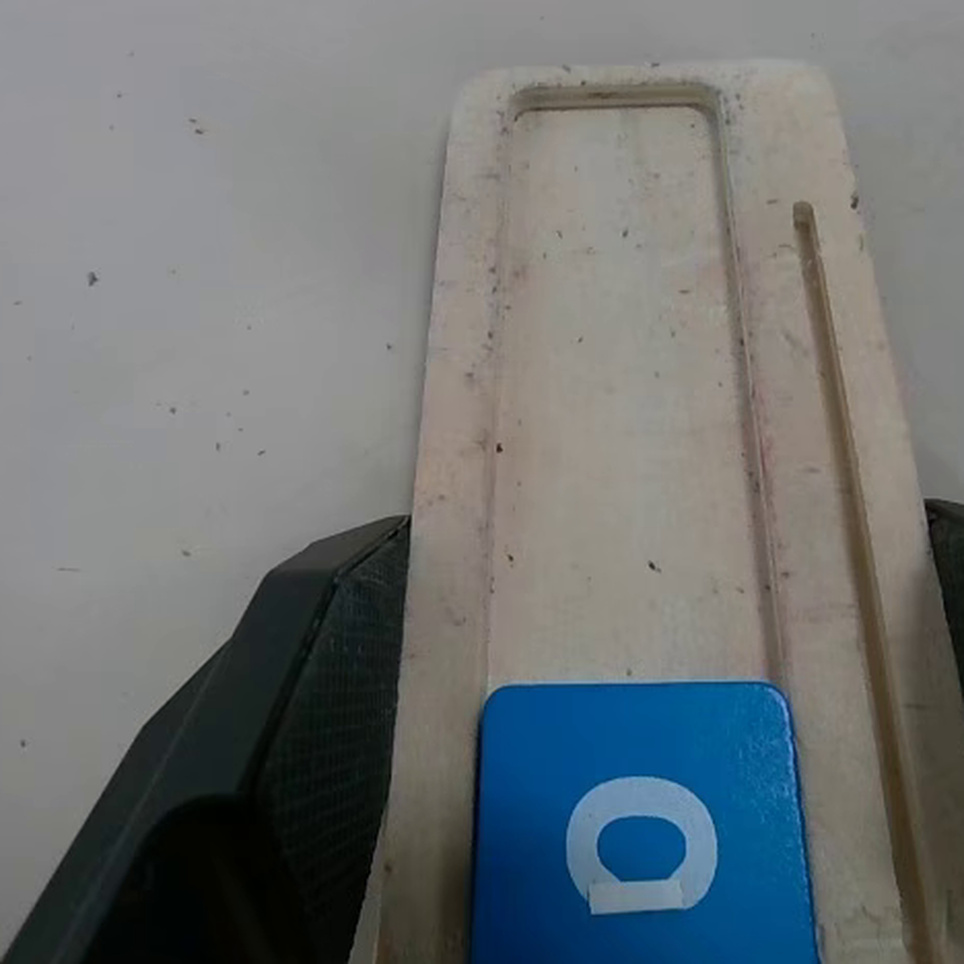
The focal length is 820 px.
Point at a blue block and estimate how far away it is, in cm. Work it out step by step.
Pixel: (641, 835)
Opposite edges: (474, 834), (804, 834)
Span in the image = 804 - 474 = 330 px
Physical span: about 3.3 cm
Depth = focal length * physical span / span in the image = 820 * 3.3 / 330 = 8.2 cm
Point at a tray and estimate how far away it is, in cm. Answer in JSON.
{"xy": [629, 412], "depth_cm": 10.9}
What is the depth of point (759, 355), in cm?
11.0
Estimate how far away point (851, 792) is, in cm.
8.5
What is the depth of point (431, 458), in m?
0.105
